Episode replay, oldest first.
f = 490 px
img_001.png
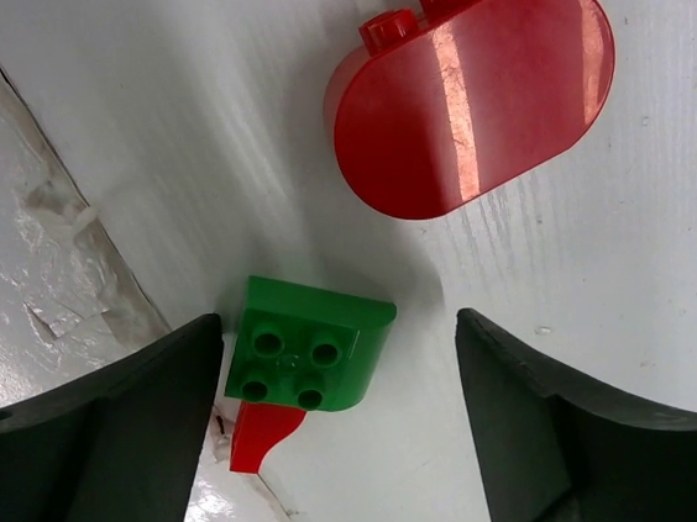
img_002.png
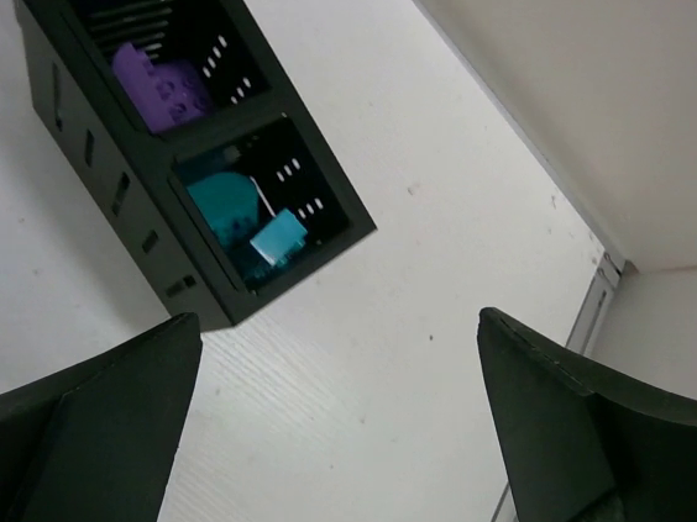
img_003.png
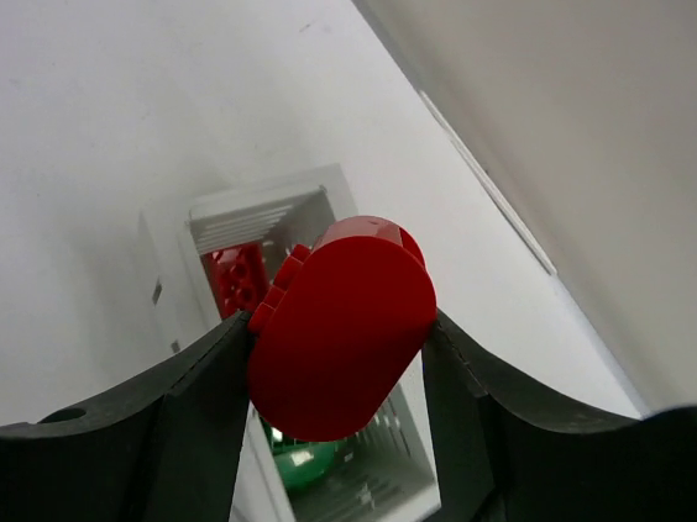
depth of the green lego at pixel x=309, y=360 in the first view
137mm
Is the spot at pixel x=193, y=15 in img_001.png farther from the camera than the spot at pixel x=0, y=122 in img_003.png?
Nope
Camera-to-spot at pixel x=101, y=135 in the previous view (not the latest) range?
243mm
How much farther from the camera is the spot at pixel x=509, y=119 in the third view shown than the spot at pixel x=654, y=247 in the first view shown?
289mm
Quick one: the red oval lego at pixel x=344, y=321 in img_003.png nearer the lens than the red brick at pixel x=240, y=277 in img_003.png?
Yep
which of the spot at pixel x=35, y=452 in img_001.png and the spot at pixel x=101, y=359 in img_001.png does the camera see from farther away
The spot at pixel x=101, y=359 in img_001.png
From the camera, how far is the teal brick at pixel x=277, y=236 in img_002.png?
285mm
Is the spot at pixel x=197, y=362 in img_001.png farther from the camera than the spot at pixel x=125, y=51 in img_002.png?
Nope
